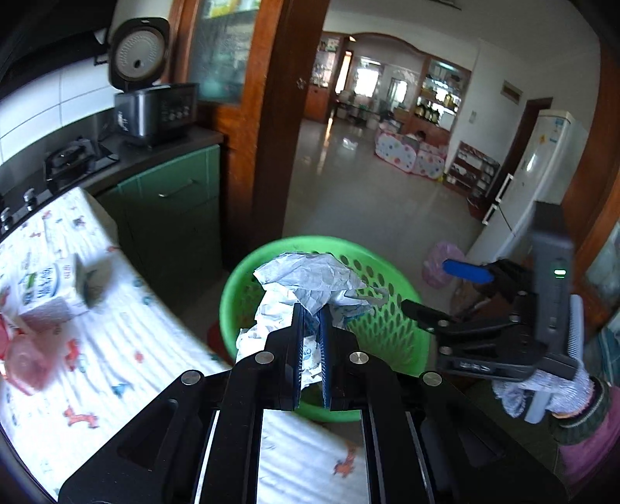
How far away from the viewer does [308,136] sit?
11.629 ft

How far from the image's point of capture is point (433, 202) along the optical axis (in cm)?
261.0

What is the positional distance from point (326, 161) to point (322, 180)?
56.4cm

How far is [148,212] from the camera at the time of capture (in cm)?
59.4

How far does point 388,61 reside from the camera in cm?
354.9

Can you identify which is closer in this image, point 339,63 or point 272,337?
point 272,337

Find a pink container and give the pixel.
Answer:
(27, 365)

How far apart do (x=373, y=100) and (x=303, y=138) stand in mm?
2328

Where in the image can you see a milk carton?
[47,290]

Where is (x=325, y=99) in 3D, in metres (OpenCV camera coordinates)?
(0.273, -3.016, 4.114)

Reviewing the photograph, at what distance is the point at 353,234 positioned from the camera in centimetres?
174.4

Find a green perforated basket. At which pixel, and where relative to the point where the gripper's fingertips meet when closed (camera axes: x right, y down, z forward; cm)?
(391, 310), offset (12.6, 6.0, 22.5)

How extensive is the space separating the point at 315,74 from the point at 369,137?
71.42 inches

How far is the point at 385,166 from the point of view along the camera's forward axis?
3.177 meters

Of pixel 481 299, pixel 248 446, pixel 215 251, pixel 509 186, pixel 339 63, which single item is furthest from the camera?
pixel 339 63

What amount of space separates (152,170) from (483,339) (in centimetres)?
76.4

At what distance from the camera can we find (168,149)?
0.565 m

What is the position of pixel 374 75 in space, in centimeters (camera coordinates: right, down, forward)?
(131.5, -369.1, 392.0)

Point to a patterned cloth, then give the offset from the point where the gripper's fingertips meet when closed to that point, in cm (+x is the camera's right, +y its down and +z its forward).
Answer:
(116, 330), offset (-20.2, 4.8, 4.5)

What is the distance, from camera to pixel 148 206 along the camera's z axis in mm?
587

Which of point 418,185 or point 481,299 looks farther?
point 418,185
